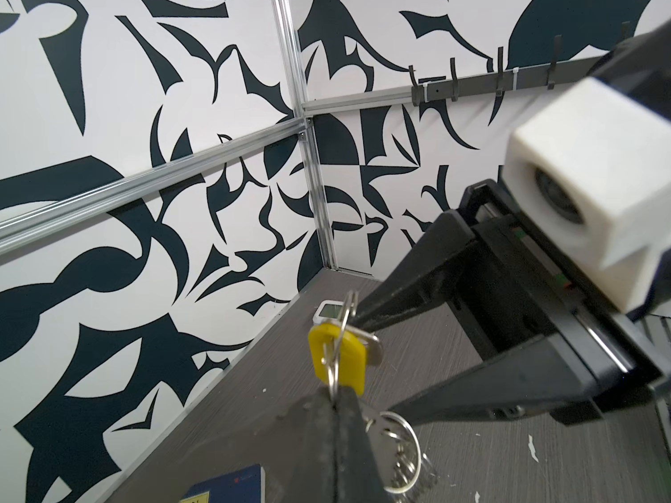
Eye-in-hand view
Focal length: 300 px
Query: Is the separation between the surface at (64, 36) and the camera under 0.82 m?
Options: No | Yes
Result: Yes
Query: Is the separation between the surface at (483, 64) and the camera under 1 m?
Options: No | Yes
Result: Yes
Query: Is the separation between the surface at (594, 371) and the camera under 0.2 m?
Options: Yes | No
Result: Yes
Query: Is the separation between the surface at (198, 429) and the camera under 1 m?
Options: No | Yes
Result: Yes
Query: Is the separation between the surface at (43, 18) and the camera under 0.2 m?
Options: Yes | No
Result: No
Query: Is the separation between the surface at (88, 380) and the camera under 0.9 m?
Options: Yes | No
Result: Yes
